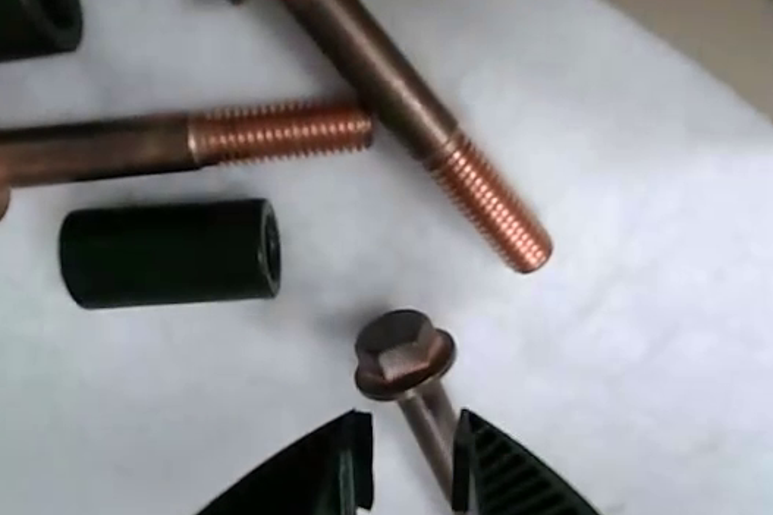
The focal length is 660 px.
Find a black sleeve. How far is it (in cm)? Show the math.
Pixel: (172, 254)
Endpoints: (166, 204), (172, 302)
Apparent span = sqrt((172 - 166)^2 + (302 - 204)^2) = 98 px
Physical span: about 1.9 cm
Depth = focal length * physical span / apparent span = 660 * 1.9 / 98 = 12.8 cm
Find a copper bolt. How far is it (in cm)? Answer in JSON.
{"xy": [408, 358], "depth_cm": 13.6}
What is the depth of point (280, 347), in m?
0.152
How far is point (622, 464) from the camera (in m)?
0.166
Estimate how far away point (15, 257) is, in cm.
14.3
